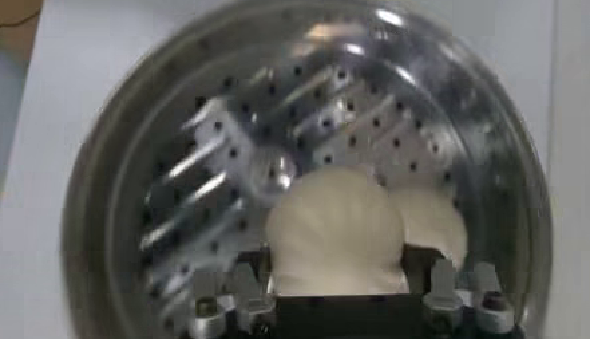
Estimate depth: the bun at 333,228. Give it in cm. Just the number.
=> 22.1
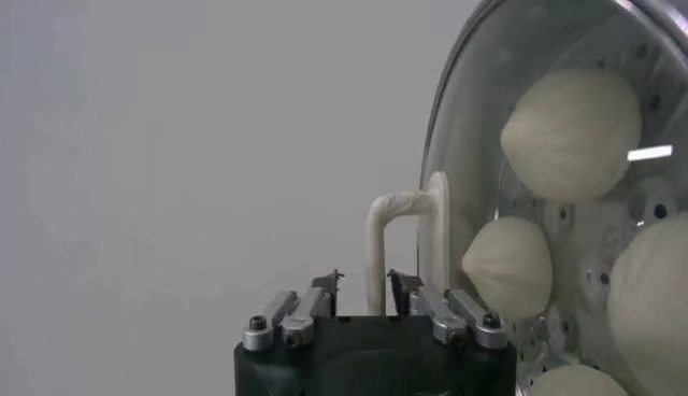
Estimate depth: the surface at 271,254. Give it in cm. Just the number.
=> 47.5
